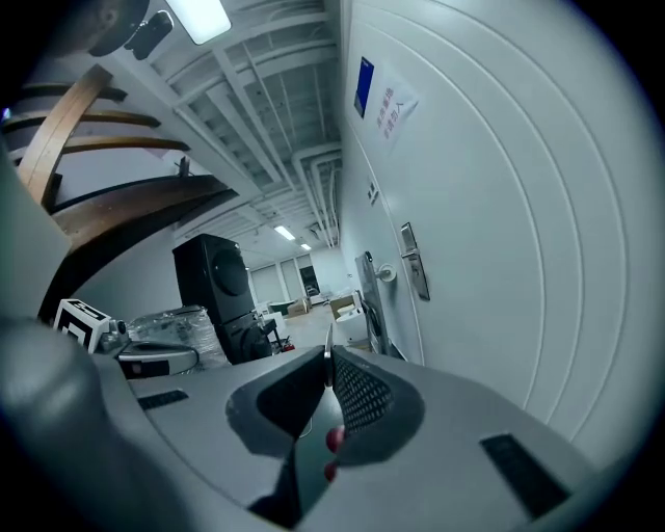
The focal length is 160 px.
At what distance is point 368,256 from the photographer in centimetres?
97.3

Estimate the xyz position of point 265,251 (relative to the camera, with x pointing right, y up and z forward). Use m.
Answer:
(-2.014, 0.489, 4.473)

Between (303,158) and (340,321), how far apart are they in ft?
7.948

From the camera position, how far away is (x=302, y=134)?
4.217ft

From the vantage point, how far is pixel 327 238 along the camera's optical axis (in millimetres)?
4389

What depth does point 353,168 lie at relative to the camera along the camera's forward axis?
3.998ft

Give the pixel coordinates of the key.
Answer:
[327, 364]

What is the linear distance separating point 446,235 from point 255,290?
18.576ft

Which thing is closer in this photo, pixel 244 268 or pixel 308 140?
pixel 308 140

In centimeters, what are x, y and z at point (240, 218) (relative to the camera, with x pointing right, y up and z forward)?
(-170.1, 91.5, 258.7)

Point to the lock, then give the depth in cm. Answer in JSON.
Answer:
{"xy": [415, 266], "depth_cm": 64.3}

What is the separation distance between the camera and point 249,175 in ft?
5.343

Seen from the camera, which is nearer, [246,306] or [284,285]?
[246,306]

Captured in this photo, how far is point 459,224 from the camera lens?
1.134ft

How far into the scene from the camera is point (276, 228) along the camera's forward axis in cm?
305.0

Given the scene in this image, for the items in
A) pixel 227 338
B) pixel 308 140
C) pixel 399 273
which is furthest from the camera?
pixel 308 140

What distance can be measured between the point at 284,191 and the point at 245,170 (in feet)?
1.926

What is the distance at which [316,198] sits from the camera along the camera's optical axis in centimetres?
238.6

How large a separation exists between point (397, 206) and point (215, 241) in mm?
1549
